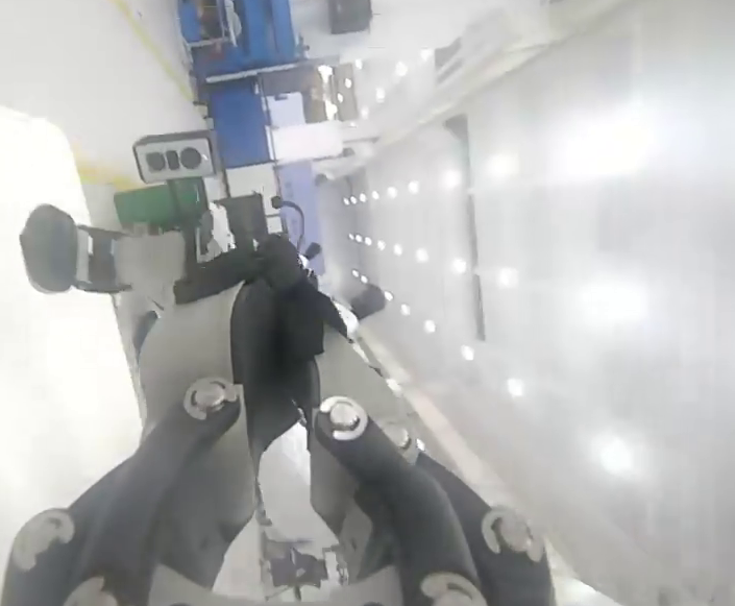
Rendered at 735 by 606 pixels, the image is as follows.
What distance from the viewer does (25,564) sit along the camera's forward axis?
0.192 ft

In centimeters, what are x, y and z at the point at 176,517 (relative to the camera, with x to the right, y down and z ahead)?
(-3.1, 3.4, 7.0)

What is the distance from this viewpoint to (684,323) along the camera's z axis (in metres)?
4.624

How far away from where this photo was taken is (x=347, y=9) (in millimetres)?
5351

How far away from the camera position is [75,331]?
0.642 m

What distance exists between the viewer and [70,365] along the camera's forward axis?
0.609m

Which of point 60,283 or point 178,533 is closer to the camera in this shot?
point 178,533

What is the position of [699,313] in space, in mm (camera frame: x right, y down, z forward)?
(2699, 85, 4507)

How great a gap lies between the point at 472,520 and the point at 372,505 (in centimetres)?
1.6

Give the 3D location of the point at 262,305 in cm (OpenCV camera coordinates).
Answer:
(-3.0, 0.1, 12.2)

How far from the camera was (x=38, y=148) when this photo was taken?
1.976 ft

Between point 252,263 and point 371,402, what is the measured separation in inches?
2.05

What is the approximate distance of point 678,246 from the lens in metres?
4.631

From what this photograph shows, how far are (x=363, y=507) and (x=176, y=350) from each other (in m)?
0.054

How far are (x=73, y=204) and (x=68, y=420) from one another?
0.351 meters

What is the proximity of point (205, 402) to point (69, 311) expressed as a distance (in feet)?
2.269

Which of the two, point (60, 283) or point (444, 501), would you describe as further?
point (60, 283)

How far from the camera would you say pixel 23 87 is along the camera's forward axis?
1757 mm

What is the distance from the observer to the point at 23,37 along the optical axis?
1.803 m

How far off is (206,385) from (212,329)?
0.021 m
